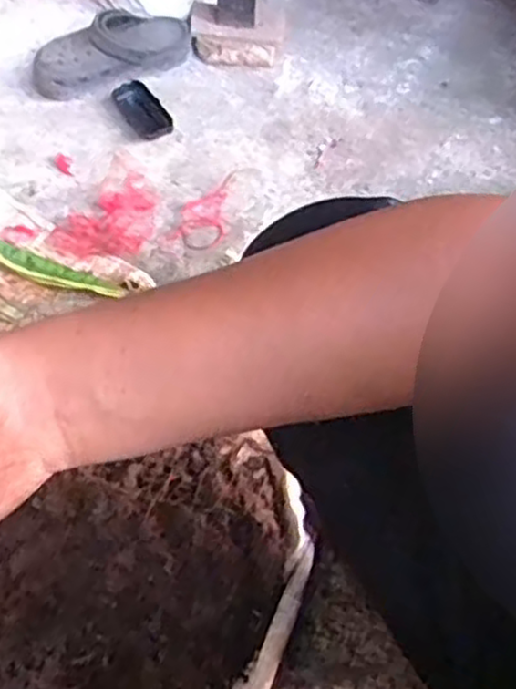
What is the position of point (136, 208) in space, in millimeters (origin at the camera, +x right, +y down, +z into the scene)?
(-156, -178, 937)

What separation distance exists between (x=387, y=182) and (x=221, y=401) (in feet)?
2.329

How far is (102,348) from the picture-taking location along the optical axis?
1.035 feet

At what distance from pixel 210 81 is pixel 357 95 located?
0.220m

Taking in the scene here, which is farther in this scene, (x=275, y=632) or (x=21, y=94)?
(x=21, y=94)

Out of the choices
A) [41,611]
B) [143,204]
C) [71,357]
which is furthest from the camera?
[143,204]

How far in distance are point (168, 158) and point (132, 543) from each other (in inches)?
19.74

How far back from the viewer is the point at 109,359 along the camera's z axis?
1.036 ft

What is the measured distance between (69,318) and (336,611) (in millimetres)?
526

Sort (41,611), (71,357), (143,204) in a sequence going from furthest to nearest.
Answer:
(143,204), (41,611), (71,357)

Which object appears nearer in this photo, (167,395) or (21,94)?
(167,395)

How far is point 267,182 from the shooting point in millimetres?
964

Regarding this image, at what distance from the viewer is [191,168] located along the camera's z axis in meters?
0.973

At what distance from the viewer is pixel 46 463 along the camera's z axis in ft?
1.056

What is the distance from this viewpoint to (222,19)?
3.331ft

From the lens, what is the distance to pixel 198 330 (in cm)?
32.1

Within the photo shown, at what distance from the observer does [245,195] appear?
95.2 cm

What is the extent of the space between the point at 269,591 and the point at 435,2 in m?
0.912

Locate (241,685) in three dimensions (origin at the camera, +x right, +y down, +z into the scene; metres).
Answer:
(-0.013, 0.298, 0.714)

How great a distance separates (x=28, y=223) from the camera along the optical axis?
0.927 meters

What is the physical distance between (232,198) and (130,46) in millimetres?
284

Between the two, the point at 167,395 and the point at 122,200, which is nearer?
the point at 167,395

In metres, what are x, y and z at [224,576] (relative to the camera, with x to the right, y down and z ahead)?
(-0.029, 0.209, 0.722)
